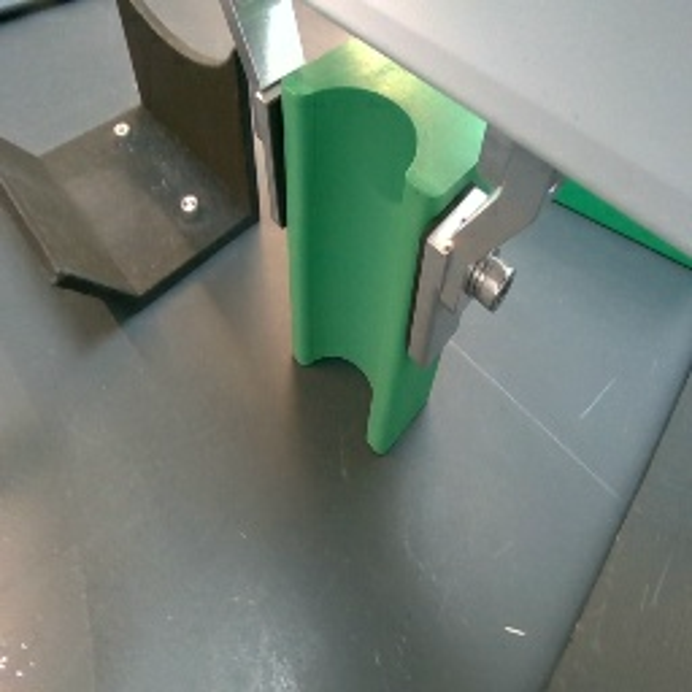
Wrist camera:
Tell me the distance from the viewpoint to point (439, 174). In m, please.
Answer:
0.113 m
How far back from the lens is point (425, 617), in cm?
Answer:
15.1 cm
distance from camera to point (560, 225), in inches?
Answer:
10.1 in
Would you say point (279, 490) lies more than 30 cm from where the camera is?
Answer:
no
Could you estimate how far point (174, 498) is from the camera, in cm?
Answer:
16.7 cm
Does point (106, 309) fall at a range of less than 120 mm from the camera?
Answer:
no
